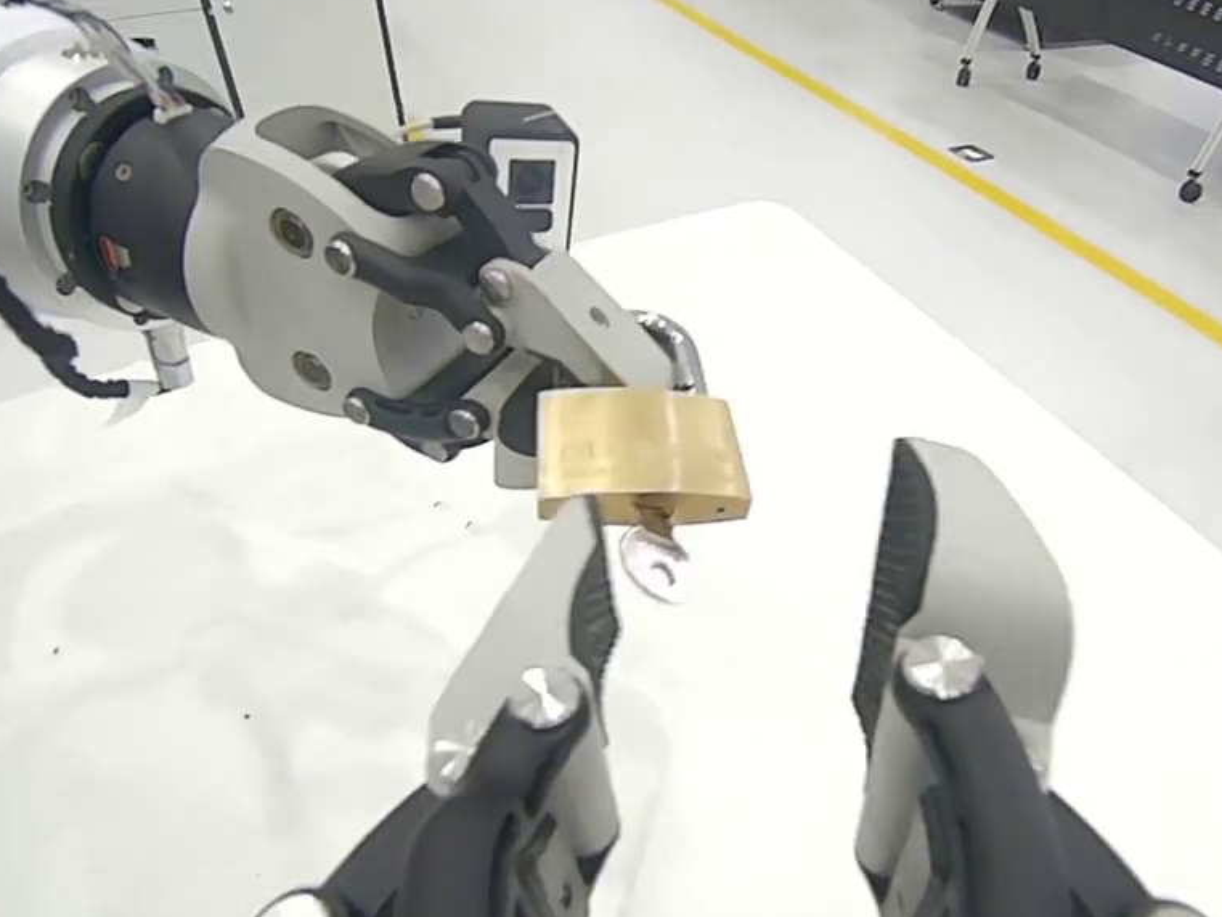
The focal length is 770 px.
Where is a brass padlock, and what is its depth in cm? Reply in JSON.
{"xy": [643, 453], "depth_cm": 17.4}
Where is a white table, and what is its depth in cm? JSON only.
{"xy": [1116, 593], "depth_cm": 38.7}
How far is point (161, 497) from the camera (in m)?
0.397
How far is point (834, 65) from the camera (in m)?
3.021
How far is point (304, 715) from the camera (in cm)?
32.1
